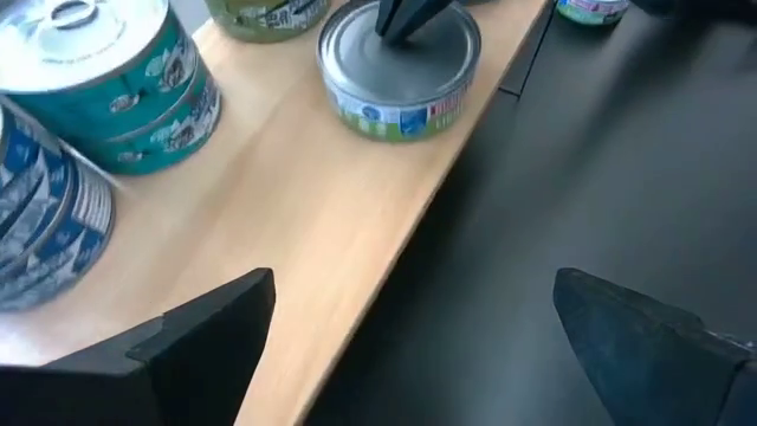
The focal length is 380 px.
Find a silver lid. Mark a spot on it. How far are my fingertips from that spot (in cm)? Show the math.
Where the fingertips would meet: at (417, 283), depth ≈ 11.0 cm
Silver lid: at (408, 75), depth ≈ 19.3 cm
Forward = object depth − fingertip depth = 19.3 − 11.0 = 8.3 cm
Right of the fingertips ≈ 0.3 cm
Down from the fingertips ≈ -9.0 cm
Straight-line distance = √(forward² + right² + down²) = √(8.3² + 0.3² + (-9.0)²) = 12.2 cm
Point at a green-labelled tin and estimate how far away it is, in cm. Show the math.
Position in the image: (258, 21)
Opposite edges: (217, 21), (317, 21)
Size in pixels = 317 − 217 = 100 px
True size ≈ 6.3 cm
Distance = focal length × true size / size in pixels = 380 × 6.3 / 100 = 23.9 cm
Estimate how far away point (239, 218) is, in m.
0.197
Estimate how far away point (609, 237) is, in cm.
33.3
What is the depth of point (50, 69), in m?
0.161
